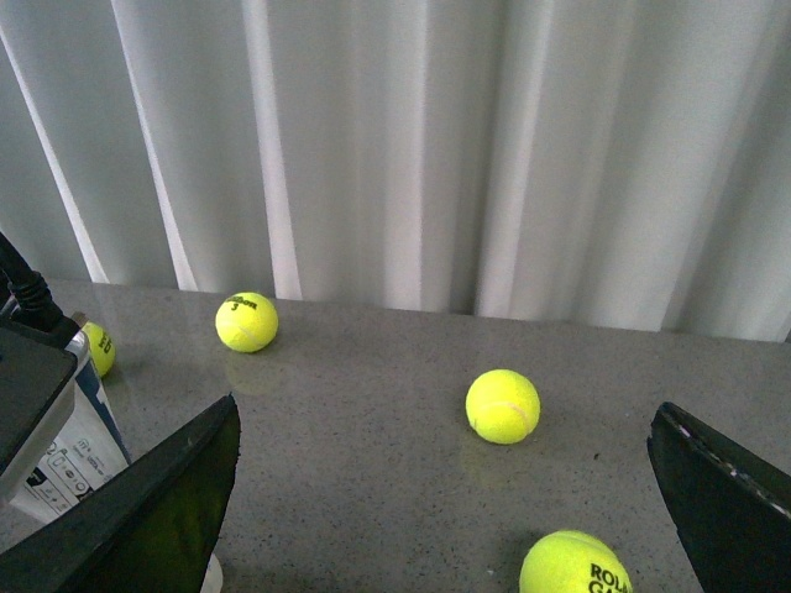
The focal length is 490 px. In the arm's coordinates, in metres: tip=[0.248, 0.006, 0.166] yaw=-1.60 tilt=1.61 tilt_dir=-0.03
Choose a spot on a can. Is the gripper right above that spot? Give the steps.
Can: at (67, 451)
Going straight down, the gripper lands: below the image
Offset right in the image ≈ -0.167 m
Offset up in the image ≈ 0.093 m
Image right, in the arm's axes = (cos(yaw), sin(yaw)) = (cos(-1.60), sin(-1.60)) = (-0.029, -1.000)
Image up, in the arm's axes = (-sin(yaw), cos(yaw)) = (1.000, -0.029)
Move = offset right × image right + offset up × image up = -0.167 × (-0.029, -1.000) + 0.093 × (1.000, -0.029) = (0.098, 0.164) m
Target = tip + move = (0.248, 0.006) + (0.098, 0.164) = (0.346, 0.170) m
Distance to move = √(0.098² + 0.164²) = 0.191 m
Lined up (within 0.02 m)? 0.191 ≥ 0.02, so no
